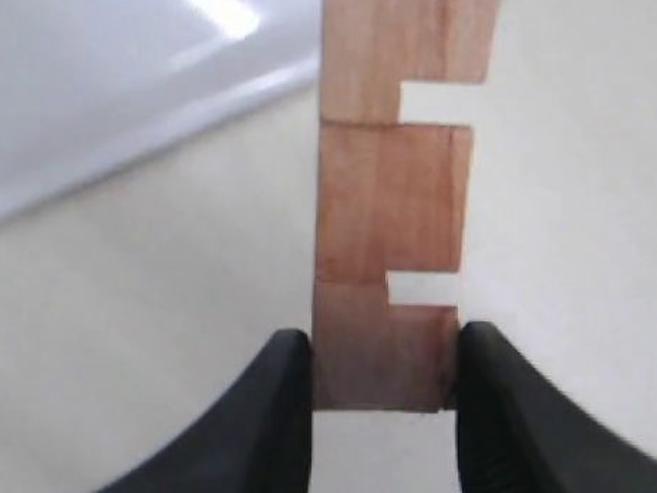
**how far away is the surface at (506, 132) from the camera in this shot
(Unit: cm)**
Its depth is about 21.7 cm.

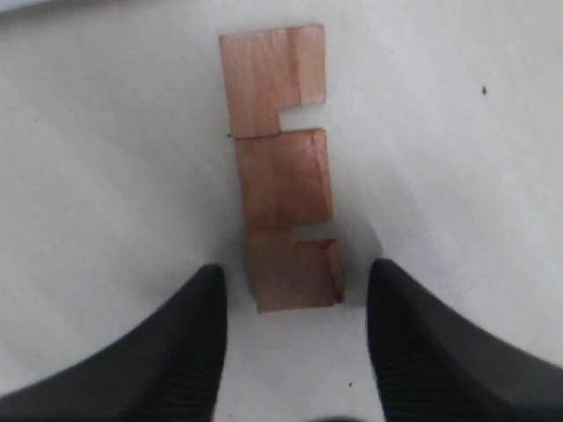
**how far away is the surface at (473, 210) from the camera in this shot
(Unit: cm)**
Its depth is about 12.7 cm.

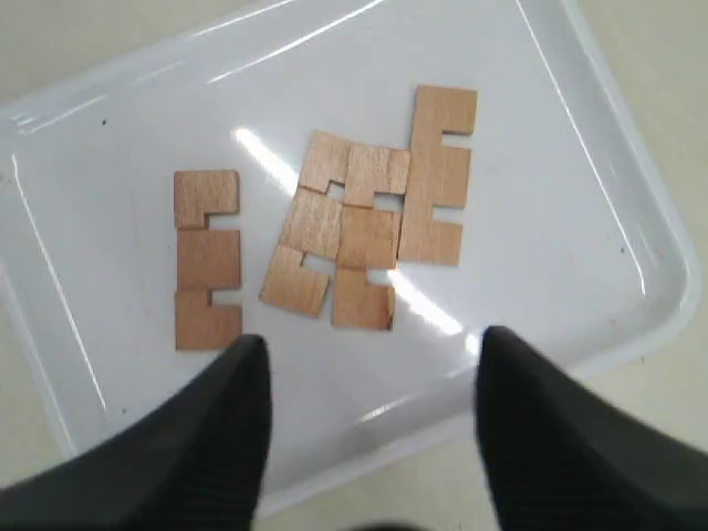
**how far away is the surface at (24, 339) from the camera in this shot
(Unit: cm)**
Its depth is about 22.6 cm.

